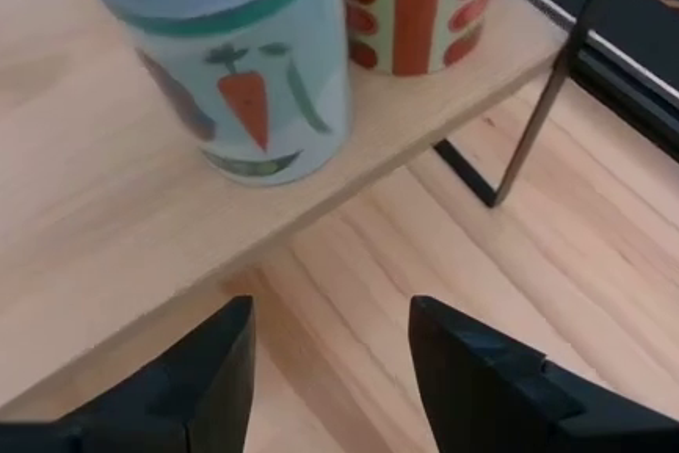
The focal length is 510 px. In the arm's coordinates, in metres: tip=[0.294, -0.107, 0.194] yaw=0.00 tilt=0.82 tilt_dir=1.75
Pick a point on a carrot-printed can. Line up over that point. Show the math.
Carrot-printed can: pixel (226, 5)
Going straight down, the gripper lands at: (375, 411)
Gap right in the picture ≈ -0.020 m
Gap up in the picture ≈ 0.061 m
Picture right, in the arm's axes = (cos(yaw), sin(yaw)) = (cos(0.00), sin(0.00)) = (1.000, 0.000)
Picture up, in the arm's axes = (-sin(yaw), cos(yaw)) = (0.000, 1.000)
Move = gap right × picture right + gap up × picture up = -0.020 × (1.000, 0.000) + 0.061 × (0.000, 1.000) = (-0.020, 0.061) m
Goal = tip + move = (0.294, -0.107) + (-0.020, 0.061) = (0.274, -0.046) m
Length of the move = √((-0.020)² + 0.061²) = 0.064 m
Lined up before the move (within 0.02 m)? 0.064 ≥ 0.02, so no
